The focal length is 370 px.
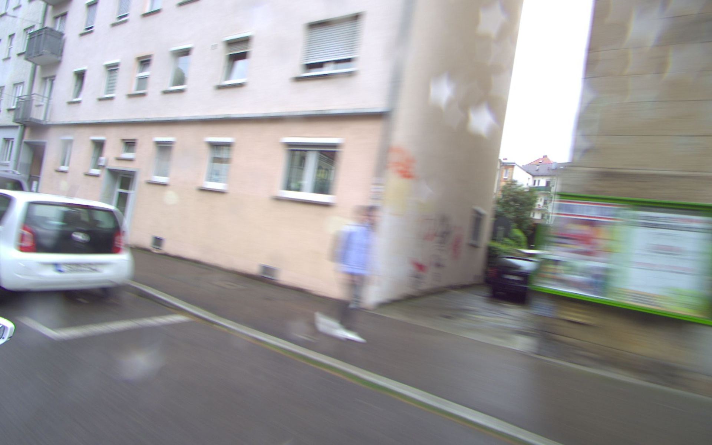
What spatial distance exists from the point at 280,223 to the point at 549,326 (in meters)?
5.73

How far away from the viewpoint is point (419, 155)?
827 cm

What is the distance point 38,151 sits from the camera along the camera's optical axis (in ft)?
57.8

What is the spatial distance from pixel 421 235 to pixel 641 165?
15.5 feet

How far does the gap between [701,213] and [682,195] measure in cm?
30

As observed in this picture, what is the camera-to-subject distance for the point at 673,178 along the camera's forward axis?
15.8 feet

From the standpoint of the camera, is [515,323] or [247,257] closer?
[515,323]

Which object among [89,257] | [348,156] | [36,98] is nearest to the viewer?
[89,257]

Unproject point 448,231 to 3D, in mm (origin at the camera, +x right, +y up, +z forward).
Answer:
(2690, 26, 10807)

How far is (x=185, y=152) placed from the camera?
34.5 ft

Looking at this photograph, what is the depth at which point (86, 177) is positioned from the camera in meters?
13.5

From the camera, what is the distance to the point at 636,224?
483cm

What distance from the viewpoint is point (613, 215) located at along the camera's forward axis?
4998 mm

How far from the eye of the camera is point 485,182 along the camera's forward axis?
45.4ft

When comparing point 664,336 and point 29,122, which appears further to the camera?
point 29,122

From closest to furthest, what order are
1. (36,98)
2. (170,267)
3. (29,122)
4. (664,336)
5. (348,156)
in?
(664,336), (348,156), (170,267), (29,122), (36,98)

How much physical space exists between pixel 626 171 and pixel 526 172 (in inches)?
2644

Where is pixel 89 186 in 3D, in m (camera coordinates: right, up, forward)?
(-9.76, 1.60, 13.32)

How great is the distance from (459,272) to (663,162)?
7744mm

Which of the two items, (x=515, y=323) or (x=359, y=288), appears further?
(x=515, y=323)

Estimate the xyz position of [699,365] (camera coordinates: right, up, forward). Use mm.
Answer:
(4206, -1567, 4498)

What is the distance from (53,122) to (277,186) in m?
13.5

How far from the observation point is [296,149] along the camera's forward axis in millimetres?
8448
